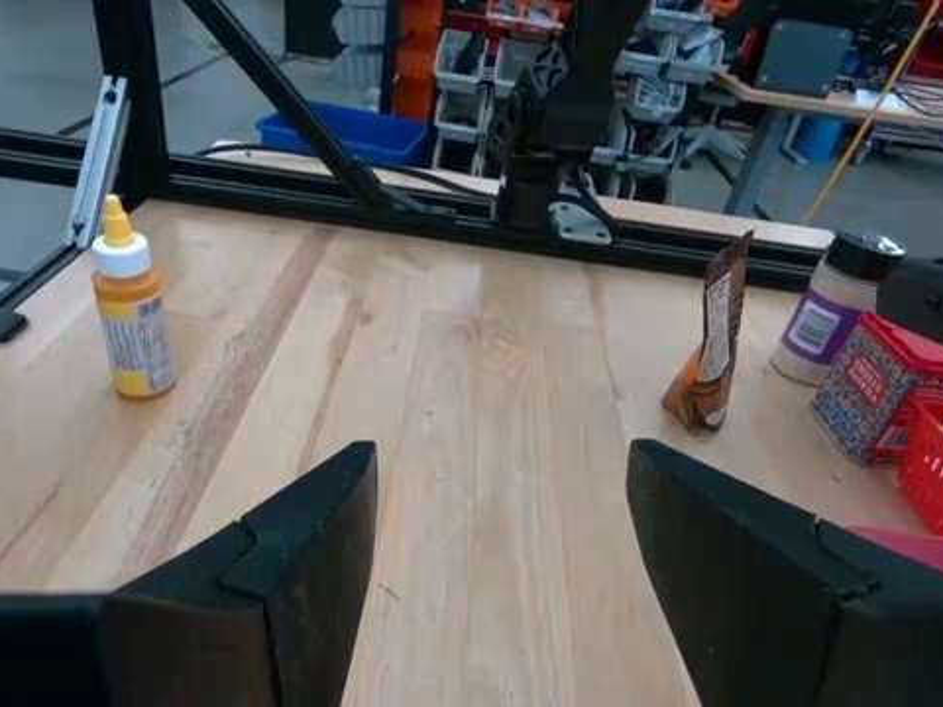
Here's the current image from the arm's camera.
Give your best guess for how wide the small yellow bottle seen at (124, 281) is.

I'd say 33 mm.

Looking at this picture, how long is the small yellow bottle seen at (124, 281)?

I'd guess 117 mm.

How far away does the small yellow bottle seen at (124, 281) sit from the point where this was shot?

334 mm.

